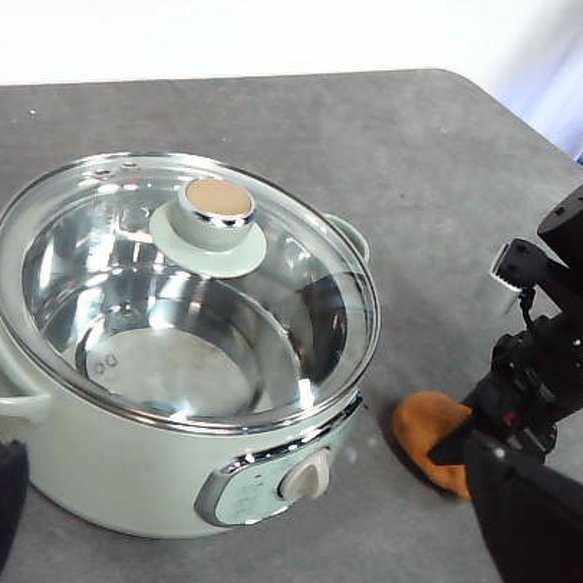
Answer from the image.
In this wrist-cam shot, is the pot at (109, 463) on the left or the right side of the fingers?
left

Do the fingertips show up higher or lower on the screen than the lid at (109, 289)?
lower

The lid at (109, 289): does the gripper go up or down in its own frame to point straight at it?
down

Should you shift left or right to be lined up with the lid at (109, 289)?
left

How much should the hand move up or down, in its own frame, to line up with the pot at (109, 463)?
down 117 mm

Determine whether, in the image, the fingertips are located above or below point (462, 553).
above

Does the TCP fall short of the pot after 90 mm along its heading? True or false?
true

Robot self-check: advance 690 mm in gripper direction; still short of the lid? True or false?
false

